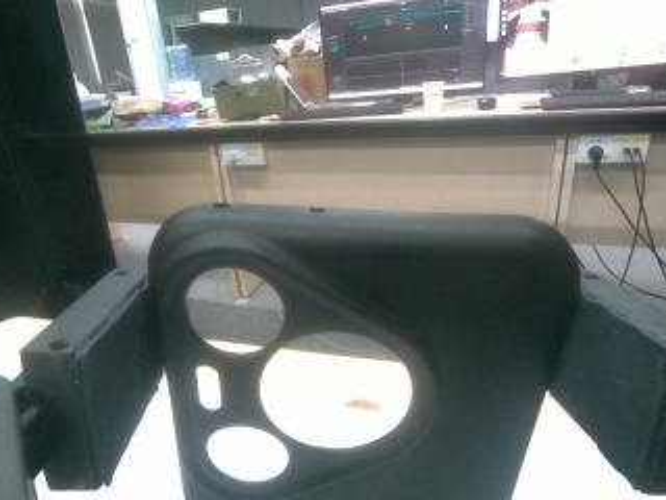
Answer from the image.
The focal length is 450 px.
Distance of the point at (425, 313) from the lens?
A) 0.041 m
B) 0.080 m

B

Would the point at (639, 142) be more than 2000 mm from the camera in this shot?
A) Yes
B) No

B

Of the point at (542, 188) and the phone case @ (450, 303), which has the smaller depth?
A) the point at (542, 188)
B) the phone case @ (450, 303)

B

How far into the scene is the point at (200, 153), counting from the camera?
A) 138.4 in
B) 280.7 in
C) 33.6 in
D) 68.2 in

D

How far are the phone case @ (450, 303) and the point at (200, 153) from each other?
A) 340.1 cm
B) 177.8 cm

B

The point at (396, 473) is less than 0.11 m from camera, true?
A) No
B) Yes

B

